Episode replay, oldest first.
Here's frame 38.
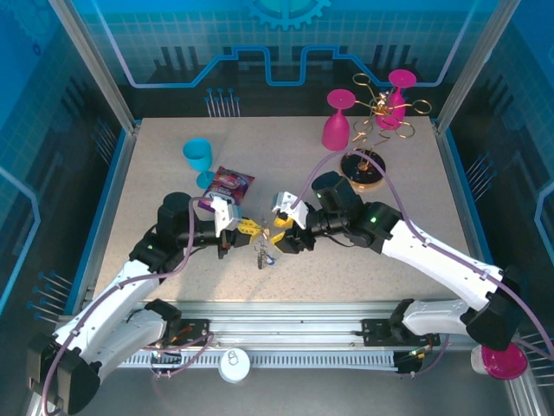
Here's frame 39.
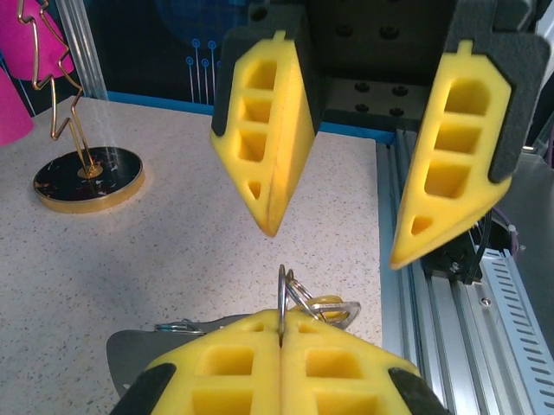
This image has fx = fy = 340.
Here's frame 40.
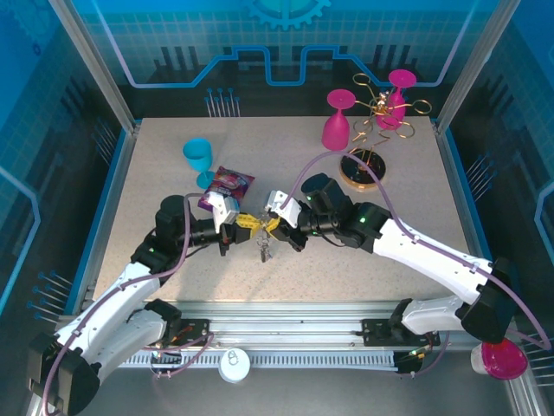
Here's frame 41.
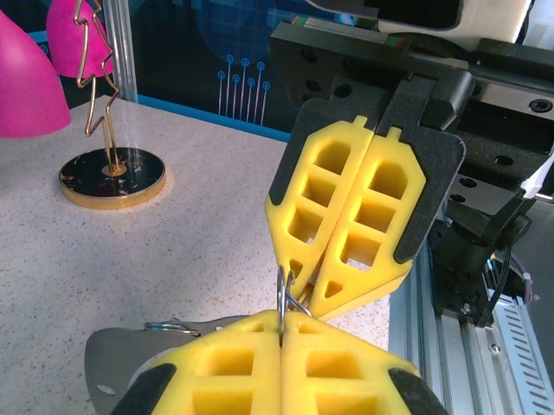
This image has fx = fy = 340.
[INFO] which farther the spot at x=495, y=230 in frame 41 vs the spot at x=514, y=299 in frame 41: the spot at x=514, y=299 in frame 41
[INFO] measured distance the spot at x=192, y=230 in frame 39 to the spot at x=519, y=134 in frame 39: 41.8 cm
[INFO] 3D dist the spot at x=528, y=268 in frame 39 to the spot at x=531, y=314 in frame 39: 8.0 cm
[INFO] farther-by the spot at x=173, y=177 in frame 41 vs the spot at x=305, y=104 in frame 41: 46.2 cm
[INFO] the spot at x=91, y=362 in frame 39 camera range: 31.7 cm
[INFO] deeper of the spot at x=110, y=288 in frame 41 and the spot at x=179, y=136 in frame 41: the spot at x=179, y=136 in frame 41
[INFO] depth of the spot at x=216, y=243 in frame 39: 44.5 cm
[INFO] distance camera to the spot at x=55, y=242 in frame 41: 42.4 cm
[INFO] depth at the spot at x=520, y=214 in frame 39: 52.5 cm
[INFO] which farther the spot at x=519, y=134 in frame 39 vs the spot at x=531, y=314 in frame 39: the spot at x=531, y=314 in frame 39
